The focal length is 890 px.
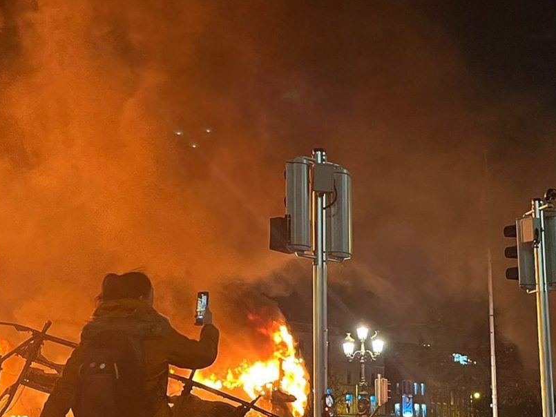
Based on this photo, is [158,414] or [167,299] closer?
[158,414]

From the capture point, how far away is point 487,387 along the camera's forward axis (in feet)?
165

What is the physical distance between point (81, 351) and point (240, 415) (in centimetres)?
1138

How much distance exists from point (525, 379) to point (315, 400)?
135ft

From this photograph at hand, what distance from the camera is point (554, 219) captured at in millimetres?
10452

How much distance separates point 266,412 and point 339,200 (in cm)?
747

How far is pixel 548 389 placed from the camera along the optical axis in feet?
31.9

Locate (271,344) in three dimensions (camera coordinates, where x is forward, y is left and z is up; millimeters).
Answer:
(28970, 231, -4426)

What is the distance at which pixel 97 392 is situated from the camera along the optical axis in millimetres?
4338

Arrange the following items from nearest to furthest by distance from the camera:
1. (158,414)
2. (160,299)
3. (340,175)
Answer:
(158,414) → (340,175) → (160,299)

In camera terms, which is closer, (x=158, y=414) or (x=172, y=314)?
(x=158, y=414)

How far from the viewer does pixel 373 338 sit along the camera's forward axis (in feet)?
88.2

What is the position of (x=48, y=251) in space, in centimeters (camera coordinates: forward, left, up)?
(2824, 730, -138)

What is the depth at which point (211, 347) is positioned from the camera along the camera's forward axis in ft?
15.7

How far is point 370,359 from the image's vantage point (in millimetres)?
29371

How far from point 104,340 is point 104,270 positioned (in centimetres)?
2483

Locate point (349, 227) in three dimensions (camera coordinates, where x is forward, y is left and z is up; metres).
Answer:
(9.10, -0.73, -0.20)

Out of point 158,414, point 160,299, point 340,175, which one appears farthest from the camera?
point 160,299

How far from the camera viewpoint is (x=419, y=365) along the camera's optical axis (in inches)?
2722

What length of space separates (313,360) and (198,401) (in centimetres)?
765

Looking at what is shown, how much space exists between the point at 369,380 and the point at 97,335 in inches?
1533

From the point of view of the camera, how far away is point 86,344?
453cm
